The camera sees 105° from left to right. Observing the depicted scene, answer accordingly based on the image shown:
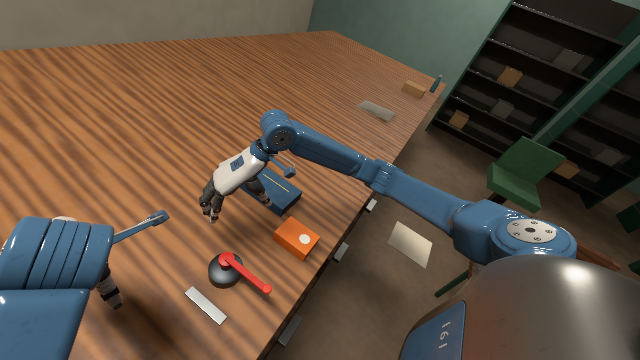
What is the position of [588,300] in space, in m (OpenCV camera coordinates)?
(0.271, 0.122, 0.249)

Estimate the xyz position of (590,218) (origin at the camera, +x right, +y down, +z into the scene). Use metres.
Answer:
(3.959, 0.563, 3.612)

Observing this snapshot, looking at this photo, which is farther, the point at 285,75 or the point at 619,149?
the point at 619,149

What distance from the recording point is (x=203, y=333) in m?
0.649

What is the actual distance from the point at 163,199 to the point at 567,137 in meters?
5.388

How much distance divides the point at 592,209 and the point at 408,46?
15.065ft

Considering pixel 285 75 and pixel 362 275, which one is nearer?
pixel 362 275

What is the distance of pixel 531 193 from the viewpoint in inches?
91.24

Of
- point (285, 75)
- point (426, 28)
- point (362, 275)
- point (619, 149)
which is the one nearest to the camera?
point (362, 275)

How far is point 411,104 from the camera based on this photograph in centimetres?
239.8

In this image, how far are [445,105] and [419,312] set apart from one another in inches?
142.34

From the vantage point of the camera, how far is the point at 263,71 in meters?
1.966

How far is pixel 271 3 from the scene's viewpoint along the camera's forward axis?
205.02 inches

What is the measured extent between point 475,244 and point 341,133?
1195mm

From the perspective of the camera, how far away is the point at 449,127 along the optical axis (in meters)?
4.370

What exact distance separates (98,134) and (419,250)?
1.441 m

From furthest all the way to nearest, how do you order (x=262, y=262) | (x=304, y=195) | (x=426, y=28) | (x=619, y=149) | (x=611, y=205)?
(x=426, y=28) → (x=611, y=205) → (x=619, y=149) → (x=304, y=195) → (x=262, y=262)

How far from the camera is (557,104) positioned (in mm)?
3345

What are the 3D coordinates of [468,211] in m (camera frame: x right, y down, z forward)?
(0.323, 0.069, 0.537)

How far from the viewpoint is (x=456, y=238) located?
1.819 ft

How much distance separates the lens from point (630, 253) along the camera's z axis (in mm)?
3221

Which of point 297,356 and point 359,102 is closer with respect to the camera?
point 297,356

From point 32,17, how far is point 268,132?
12.820 ft
